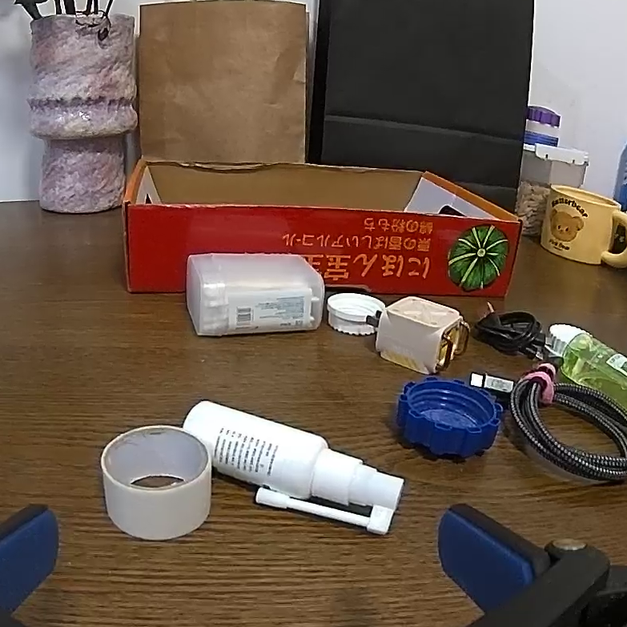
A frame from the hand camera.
> After mirroring the image horizontally, which of the two has the smaller x coordinate, the blue ridged cap @ (446, 429) or the white tape roll @ (166, 508)?
the blue ridged cap
> Would moving the white tape roll @ (166, 508) rightward in the camera view bring it horizontally closer to the blue ridged cap @ (446, 429)?
yes
